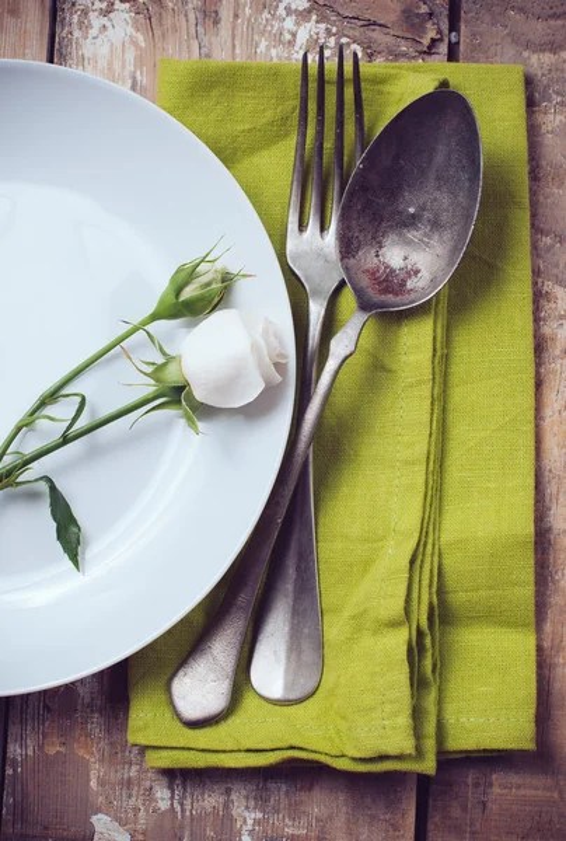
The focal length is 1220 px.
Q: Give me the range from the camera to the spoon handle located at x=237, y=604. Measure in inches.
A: About 15 inches.
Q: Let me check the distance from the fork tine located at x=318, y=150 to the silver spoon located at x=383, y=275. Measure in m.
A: About 0.04 metres apart.
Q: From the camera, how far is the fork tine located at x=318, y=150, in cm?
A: 38 centimetres from the camera.
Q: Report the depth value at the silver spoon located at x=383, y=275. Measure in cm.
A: Roughly 37 centimetres.
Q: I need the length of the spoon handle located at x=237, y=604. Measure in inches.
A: It's about 5 inches long.
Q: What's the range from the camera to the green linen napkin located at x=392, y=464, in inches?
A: I'd estimate 15 inches.
